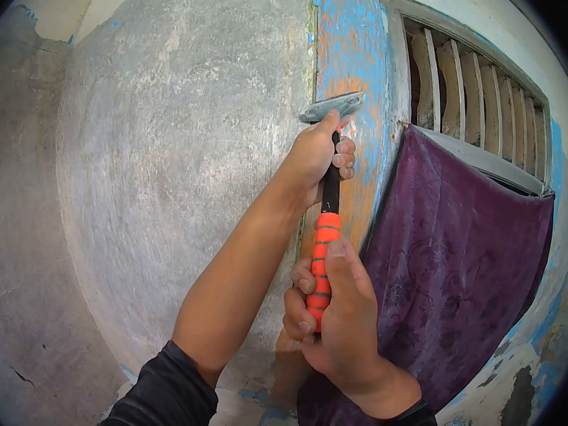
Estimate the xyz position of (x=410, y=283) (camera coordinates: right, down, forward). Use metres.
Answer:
(0.250, 0.134, 0.358)

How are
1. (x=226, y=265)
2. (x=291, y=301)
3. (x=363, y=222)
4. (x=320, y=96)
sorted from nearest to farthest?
1. (x=291, y=301)
2. (x=226, y=265)
3. (x=320, y=96)
4. (x=363, y=222)

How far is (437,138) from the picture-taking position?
0.316 metres

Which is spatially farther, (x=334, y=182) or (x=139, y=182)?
(x=139, y=182)

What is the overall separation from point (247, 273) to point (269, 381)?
0.521 m

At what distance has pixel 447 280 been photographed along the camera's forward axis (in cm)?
33.6

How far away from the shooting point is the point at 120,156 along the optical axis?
1.208ft

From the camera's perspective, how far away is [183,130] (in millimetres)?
347

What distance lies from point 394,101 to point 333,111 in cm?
15.2

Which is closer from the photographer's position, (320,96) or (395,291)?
(320,96)

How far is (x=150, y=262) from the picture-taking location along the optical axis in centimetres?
43.1

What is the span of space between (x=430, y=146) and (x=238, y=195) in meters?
0.345

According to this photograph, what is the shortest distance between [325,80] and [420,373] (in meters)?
0.770

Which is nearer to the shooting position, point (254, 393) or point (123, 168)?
point (123, 168)

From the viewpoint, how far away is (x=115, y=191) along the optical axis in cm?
39.3

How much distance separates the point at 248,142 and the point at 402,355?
1.885ft

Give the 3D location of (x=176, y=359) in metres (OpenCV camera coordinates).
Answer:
(-0.118, 0.165, 0.182)

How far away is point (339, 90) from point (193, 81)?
0.259m

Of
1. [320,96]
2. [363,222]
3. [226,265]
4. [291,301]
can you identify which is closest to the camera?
[291,301]

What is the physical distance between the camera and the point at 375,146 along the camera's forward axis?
33.1cm

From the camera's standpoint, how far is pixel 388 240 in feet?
1.075

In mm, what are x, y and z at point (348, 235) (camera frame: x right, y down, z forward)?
(113, 39, 372)

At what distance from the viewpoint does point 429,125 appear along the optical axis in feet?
1.118
